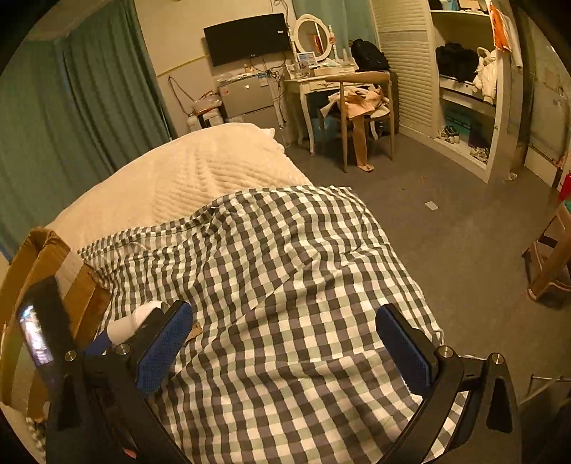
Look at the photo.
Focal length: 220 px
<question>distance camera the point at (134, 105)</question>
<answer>147.1cm</answer>
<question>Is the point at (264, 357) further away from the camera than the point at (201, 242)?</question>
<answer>no</answer>
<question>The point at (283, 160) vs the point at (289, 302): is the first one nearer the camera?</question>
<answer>no</answer>
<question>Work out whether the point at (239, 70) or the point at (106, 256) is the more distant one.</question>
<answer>the point at (239, 70)</answer>
